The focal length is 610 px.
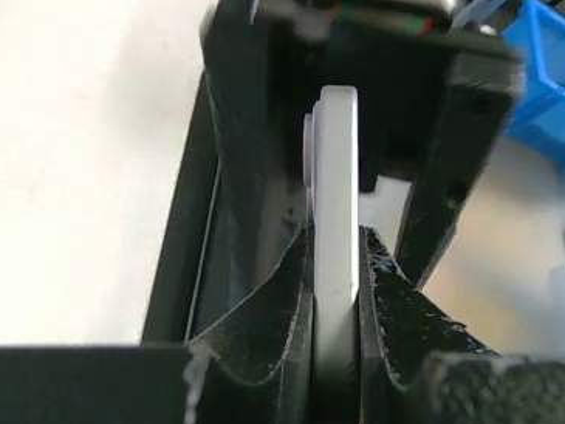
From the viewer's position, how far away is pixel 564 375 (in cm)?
3.2

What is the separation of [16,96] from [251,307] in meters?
0.449

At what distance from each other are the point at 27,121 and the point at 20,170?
43 millimetres

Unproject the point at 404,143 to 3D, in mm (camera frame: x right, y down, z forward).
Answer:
(45, -25, 220)

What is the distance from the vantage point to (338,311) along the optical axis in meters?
0.100

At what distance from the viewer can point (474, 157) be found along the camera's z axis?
18.7 centimetres

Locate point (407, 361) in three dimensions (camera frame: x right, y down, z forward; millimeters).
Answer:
(15, 18, 72)

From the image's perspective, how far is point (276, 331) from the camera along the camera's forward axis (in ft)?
0.280

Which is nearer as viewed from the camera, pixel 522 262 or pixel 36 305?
pixel 36 305

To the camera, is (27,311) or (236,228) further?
(27,311)

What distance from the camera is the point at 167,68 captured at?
1.858ft

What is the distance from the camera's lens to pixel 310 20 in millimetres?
184

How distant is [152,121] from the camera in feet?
1.759

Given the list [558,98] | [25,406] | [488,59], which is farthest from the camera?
[558,98]

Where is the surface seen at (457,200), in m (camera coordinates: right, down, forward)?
(0.058, -0.004, 0.198)

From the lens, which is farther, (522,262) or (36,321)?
(522,262)

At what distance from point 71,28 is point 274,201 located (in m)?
0.392

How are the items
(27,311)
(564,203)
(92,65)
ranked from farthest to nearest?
(564,203) > (92,65) > (27,311)

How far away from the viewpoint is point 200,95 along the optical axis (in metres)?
0.574

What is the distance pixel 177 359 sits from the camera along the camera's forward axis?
3.6 cm

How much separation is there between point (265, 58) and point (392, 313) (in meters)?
0.112

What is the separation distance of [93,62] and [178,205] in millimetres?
144
